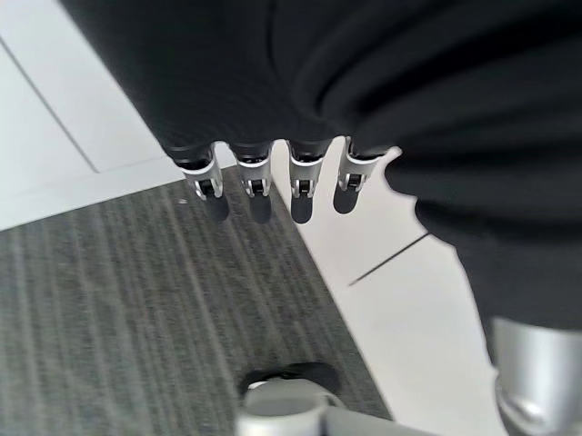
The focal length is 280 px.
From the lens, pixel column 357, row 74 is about 5 cm away.
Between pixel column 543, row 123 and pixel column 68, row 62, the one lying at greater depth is pixel column 68, row 62.
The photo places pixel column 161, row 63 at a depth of 6 cm.
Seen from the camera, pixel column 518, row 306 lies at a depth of 6 cm.
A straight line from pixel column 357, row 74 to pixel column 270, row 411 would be 30 cm long.
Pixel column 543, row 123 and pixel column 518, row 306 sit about 4 cm from each other.
